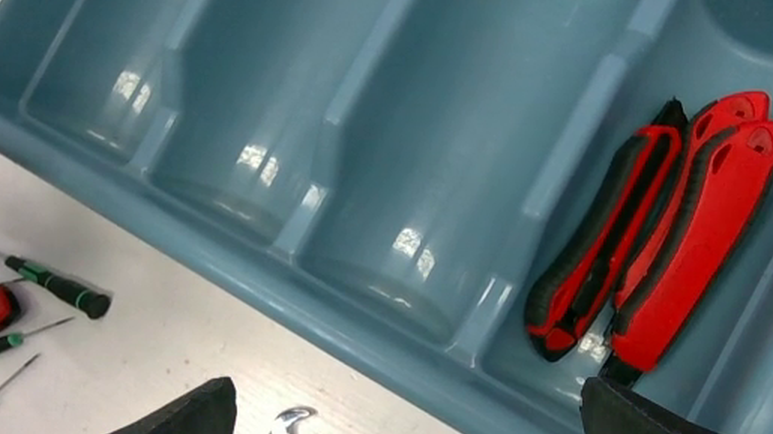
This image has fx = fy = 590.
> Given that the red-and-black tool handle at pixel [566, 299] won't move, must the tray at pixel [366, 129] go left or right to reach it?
right
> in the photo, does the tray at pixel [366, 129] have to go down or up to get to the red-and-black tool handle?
down
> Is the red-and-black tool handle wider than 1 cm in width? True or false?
true
